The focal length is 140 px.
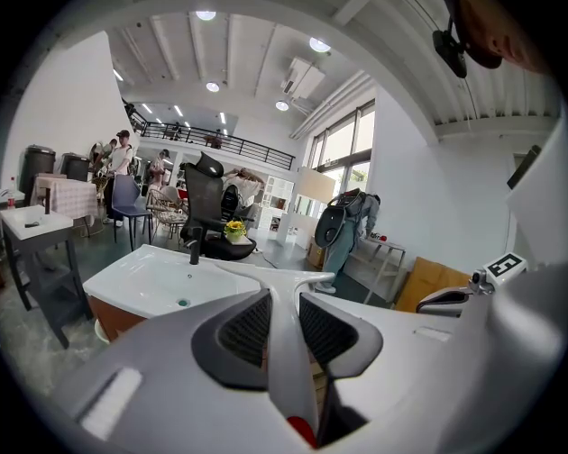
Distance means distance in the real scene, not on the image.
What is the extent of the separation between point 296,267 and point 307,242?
134.1cm

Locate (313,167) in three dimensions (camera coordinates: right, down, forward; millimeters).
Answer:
(1231, -2524, 5375)

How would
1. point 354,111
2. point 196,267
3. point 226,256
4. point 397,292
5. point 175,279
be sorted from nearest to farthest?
point 175,279 → point 196,267 → point 226,256 → point 397,292 → point 354,111

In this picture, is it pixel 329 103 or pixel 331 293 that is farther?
pixel 329 103

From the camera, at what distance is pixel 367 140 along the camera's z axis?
2834 millimetres

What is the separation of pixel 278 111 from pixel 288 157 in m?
2.408

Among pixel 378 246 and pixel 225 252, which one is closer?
pixel 225 252

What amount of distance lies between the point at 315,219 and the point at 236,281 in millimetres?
3021

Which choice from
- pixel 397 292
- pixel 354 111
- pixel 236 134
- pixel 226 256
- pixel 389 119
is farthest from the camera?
pixel 236 134

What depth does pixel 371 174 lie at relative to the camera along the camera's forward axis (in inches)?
93.65

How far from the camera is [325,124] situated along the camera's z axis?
15.123ft

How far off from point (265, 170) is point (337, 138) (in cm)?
336.8

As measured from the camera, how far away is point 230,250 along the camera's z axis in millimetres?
882

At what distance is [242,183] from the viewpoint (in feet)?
5.154

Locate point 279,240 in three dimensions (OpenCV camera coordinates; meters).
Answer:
(-0.128, 0.337, 3.485)

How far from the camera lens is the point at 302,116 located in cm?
542.6

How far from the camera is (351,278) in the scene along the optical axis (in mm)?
2154

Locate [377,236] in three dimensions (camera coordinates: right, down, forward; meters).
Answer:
(1.240, 0.128, 1.605)

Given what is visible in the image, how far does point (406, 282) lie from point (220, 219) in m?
2.462

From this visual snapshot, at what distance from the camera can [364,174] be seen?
2.906m

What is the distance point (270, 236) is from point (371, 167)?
306.1 centimetres

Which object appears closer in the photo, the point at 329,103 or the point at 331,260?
the point at 331,260

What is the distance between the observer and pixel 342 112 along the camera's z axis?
3670 millimetres
